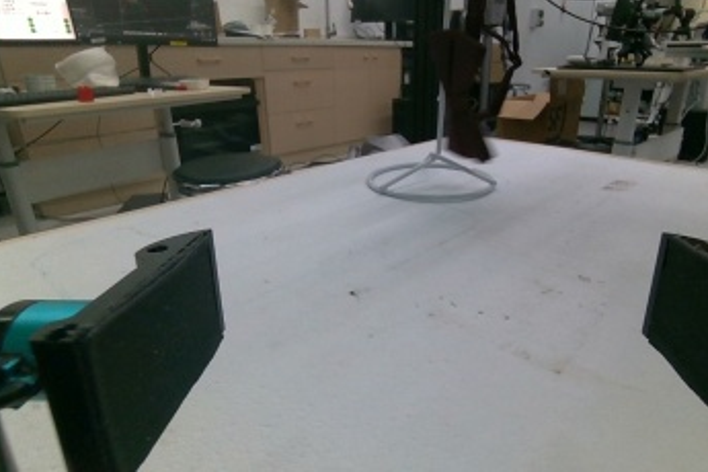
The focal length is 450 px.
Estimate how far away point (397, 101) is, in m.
3.422
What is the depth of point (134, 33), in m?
1.653
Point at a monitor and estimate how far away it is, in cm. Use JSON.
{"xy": [130, 11], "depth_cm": 162.3}
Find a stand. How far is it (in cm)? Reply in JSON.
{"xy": [434, 161], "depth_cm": 54.2}
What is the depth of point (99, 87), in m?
1.457
